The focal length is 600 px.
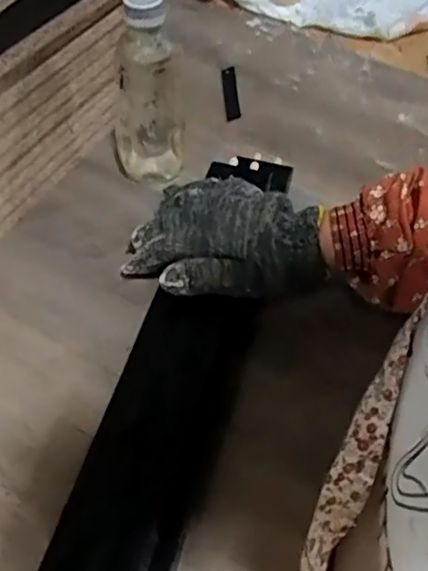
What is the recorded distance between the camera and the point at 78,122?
54.0cm

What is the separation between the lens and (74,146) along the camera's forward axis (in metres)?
0.549

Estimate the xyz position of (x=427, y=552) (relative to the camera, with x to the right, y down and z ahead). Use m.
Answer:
(0.077, 0.096, 0.213)

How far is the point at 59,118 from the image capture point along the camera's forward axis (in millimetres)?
513

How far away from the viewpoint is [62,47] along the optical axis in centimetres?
46.6

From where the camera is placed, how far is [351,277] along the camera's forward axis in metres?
0.470

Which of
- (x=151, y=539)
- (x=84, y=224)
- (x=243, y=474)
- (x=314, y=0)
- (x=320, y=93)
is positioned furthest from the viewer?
(x=314, y=0)

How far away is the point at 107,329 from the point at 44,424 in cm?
8.5

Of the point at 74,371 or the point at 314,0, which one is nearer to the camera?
the point at 74,371

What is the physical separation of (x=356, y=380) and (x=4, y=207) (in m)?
0.315

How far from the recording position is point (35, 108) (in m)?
0.473

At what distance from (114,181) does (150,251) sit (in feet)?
0.482

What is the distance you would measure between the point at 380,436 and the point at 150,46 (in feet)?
1.095

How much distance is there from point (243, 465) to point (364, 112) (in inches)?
16.04

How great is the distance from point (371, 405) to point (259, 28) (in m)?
0.579

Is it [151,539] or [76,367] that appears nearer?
[151,539]

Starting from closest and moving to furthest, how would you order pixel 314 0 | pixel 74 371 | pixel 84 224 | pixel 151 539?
pixel 151 539 → pixel 74 371 → pixel 84 224 → pixel 314 0

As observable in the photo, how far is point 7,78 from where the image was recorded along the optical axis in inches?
16.87

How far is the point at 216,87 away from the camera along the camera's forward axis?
647 millimetres

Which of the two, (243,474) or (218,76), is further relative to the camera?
(218,76)

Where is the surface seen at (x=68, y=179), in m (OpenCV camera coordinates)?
(-0.134, -0.098, 0.555)

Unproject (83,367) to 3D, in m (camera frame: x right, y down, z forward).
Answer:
(-0.095, 0.060, 0.435)

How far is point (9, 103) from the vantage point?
44.4 centimetres
